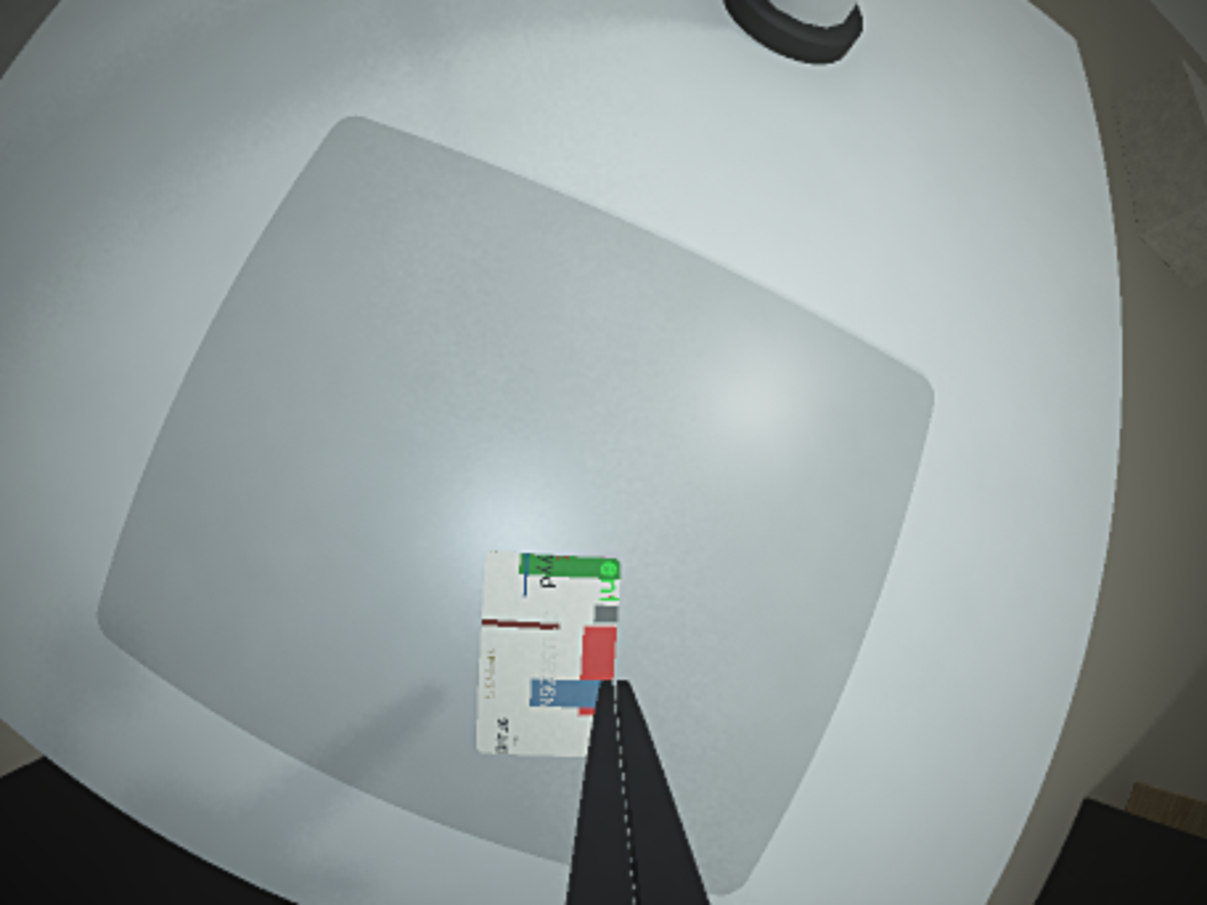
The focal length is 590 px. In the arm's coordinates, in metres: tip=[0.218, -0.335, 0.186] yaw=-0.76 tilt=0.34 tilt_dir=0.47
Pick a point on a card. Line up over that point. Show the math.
Card: at (543, 652)
Going straight down, the gripper lands at: (573, 621)
Offset right in the image ≈ -0.012 m
Offset up in the image ≈ -0.013 m
Image right, in the arm's axes = (cos(yaw), sin(yaw)) = (cos(-0.76), sin(-0.76)) = (0.725, -0.689)
Image up, in the arm's axes = (-sin(yaw), cos(yaw)) = (0.689, 0.725)
Move = offset right × image right + offset up × image up = -0.012 × (0.725, -0.689) + (-0.013) × (0.689, 0.725) = (-0.018, -0.001) m
New position = tip + move = (0.218, -0.335) + (-0.018, -0.001) = (0.200, -0.336) m
Distance to move = √((-0.018)² + (-0.001)²) = 0.018 m
Already lined up (within 0.02 m)? 0.018 < 0.02, so yes
